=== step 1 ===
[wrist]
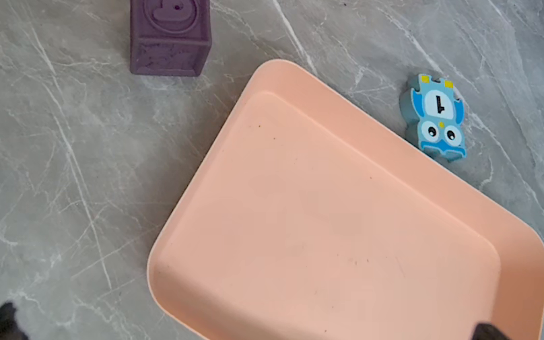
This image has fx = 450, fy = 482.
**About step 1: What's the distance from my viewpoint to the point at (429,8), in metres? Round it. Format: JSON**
{"estimate_m": 0.45}

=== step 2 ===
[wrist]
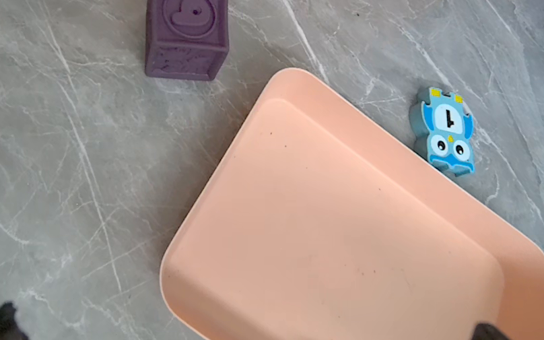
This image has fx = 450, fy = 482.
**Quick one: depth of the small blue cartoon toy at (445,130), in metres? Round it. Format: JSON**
{"estimate_m": 0.40}

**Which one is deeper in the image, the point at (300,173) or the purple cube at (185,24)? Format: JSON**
{"estimate": "point at (300,173)"}

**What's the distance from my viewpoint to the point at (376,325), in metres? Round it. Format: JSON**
{"estimate_m": 0.36}

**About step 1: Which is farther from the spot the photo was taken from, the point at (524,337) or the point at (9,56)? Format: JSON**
{"estimate": "point at (524,337)"}

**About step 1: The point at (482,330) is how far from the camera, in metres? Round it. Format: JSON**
{"estimate_m": 0.10}

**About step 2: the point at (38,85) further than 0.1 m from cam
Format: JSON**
{"estimate": true}

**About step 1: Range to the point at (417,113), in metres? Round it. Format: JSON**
{"estimate_m": 0.39}

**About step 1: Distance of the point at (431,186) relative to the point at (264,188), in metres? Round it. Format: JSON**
{"estimate_m": 0.14}

